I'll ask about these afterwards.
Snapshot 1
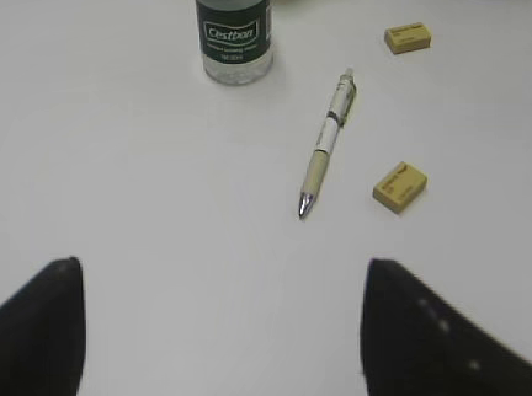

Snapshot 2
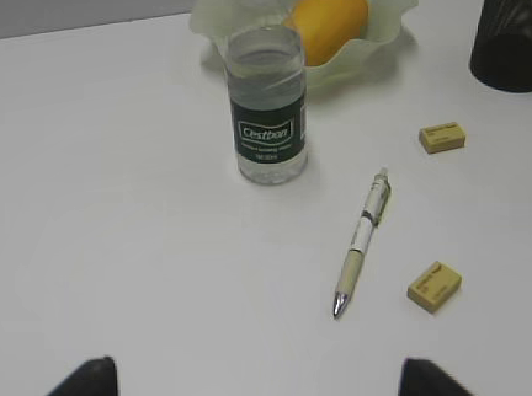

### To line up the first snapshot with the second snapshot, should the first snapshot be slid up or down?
down

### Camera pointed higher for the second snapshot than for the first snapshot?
yes

